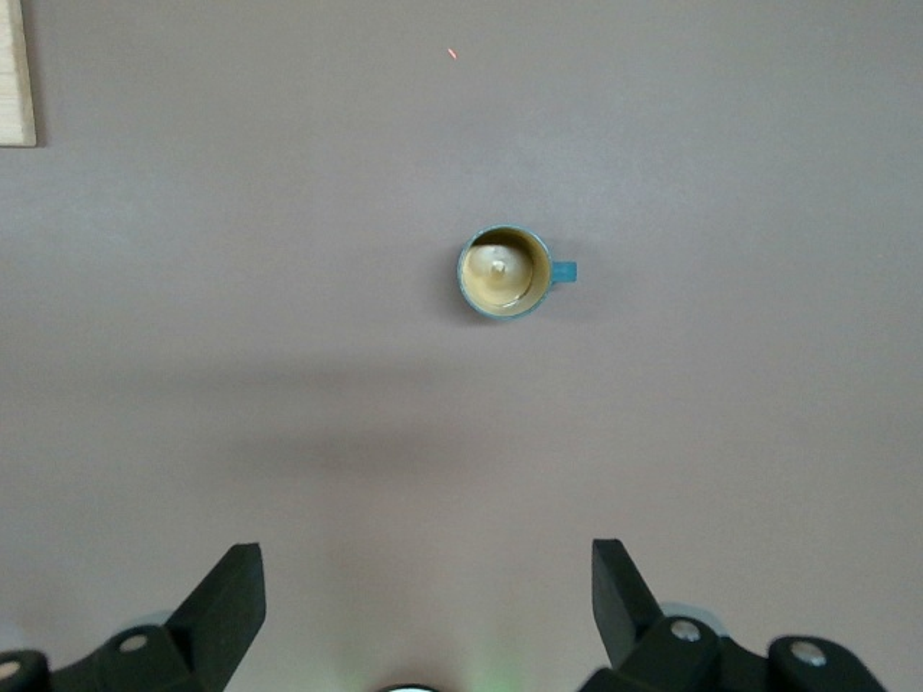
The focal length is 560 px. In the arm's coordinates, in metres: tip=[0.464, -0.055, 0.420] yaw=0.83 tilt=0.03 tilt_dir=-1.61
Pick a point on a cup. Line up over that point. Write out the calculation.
Cup: pixel (508, 270)
Going straight down, the gripper lands at: (460, 350)
Error right in the image ≈ 0.050 m
Error up in the image ≈ 0.082 m
Image right, in the arm's axes = (cos(yaw), sin(yaw)) = (cos(0.83), sin(0.83)) = (0.675, 0.738)
Image up, in the arm's axes = (-sin(yaw), cos(yaw)) = (-0.738, 0.675)
Move = error right × image right + error up × image up = 0.050 × (0.675, 0.738) + 0.082 × (-0.738, 0.675) = (-0.027, 0.092) m
Target = tip + move = (0.464, -0.055) + (-0.027, 0.092) = (0.437, 0.037) m
Distance to move = √((-0.027)² + 0.092²) = 0.096 m
Lined up before the move (within 0.02 m)? 0.096 ≥ 0.02, so no
